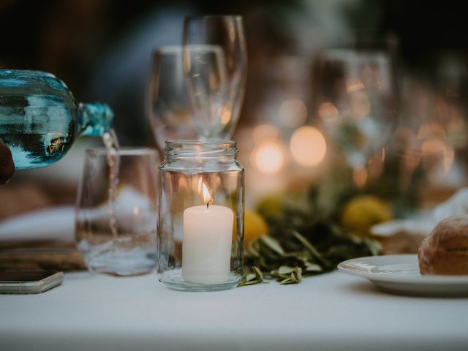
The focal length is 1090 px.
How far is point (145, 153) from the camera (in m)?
1.031
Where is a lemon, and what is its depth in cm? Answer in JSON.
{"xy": [365, 213], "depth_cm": 129.9}
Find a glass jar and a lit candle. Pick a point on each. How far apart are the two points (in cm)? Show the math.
Glass jar: pixel (199, 216), depth ≈ 93.2 cm
Lit candle: pixel (207, 242), depth ≈ 93.4 cm
Difference in the image plane ≈ 2.3 cm
Depth difference = 93.4 − 93.2 = 0.2 cm
Straight-line distance = √(difference in the image plane² + depth difference²) = √(2.3² + 0.2²) = 2.3 cm
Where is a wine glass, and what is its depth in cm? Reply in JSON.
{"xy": [215, 72], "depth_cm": 114.2}
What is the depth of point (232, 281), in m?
0.942
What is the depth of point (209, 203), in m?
0.953
